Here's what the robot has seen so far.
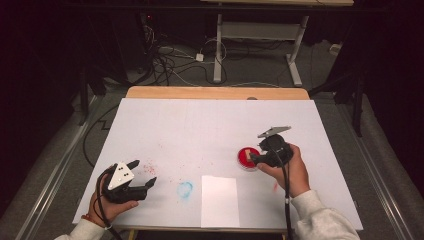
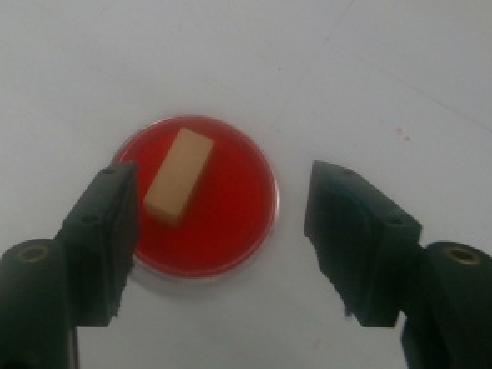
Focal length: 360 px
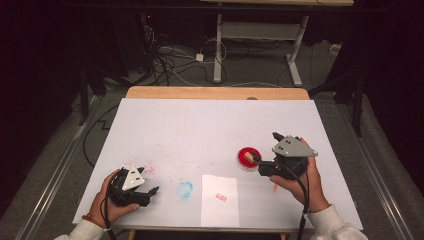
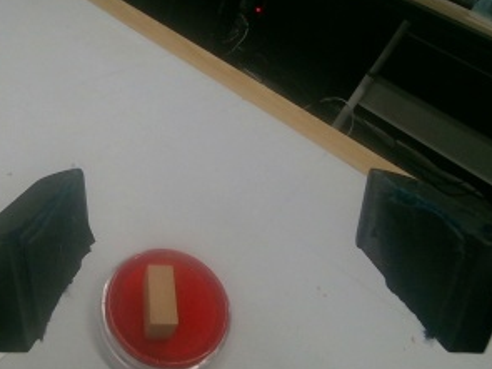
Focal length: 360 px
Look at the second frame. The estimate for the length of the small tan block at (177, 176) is 38mm.
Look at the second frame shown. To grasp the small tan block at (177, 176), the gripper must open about 15mm.
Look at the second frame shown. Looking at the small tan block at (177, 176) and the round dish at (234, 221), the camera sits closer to the small tan block.
